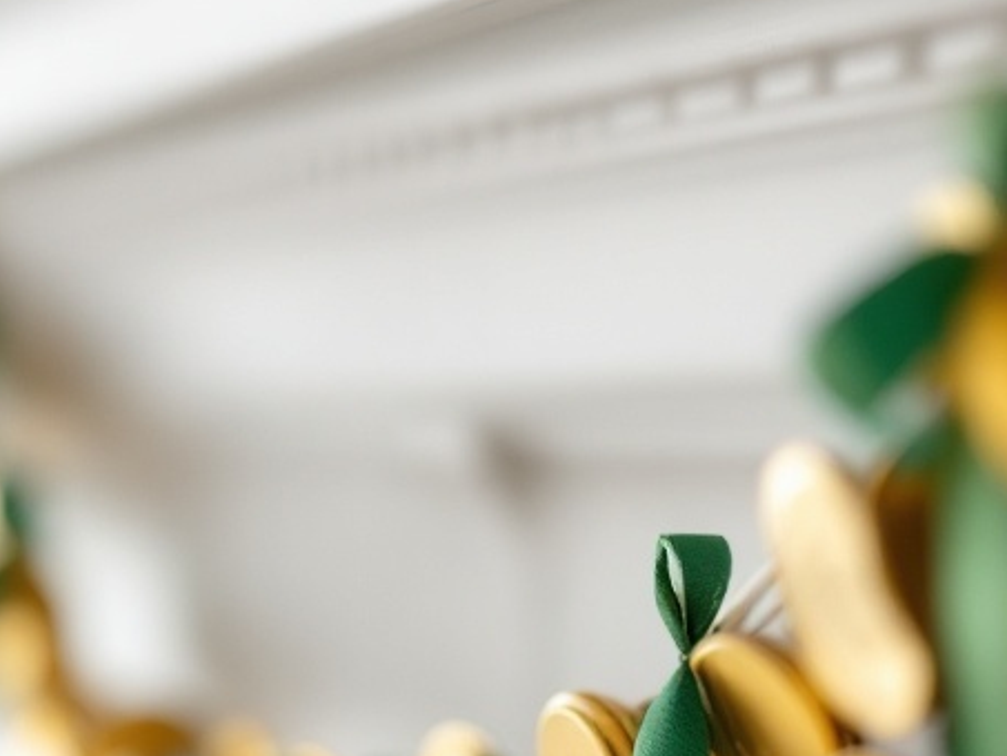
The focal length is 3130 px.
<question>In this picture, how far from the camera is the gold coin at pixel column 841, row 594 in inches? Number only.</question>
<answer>15.5</answer>
